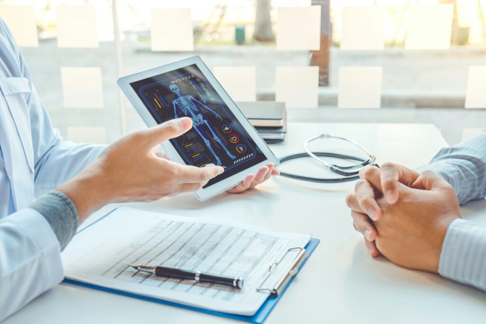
the black pen at <191, 276> major axis length - 13.0 centimetres.
length (the tablet computer at <207, 118>) - 22.7 centimetres.
the black pen at <191, 276> depth estimate - 84.5 centimetres.
